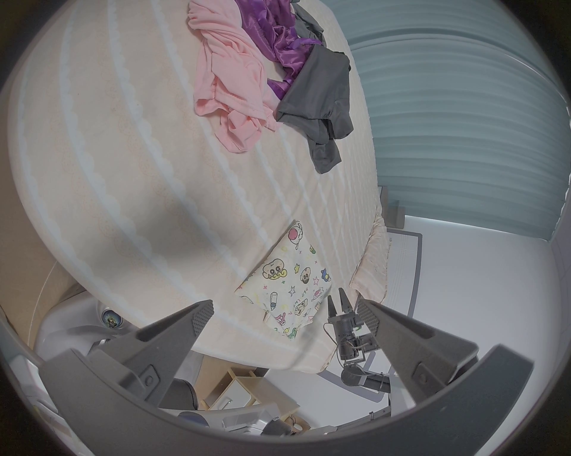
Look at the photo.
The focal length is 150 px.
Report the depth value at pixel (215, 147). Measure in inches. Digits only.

7.7

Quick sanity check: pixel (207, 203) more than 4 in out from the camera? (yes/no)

yes

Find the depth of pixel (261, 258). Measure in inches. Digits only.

11.4

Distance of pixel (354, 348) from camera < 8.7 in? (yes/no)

no

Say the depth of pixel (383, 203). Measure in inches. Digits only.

59.3

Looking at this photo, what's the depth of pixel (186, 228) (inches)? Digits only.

7.2

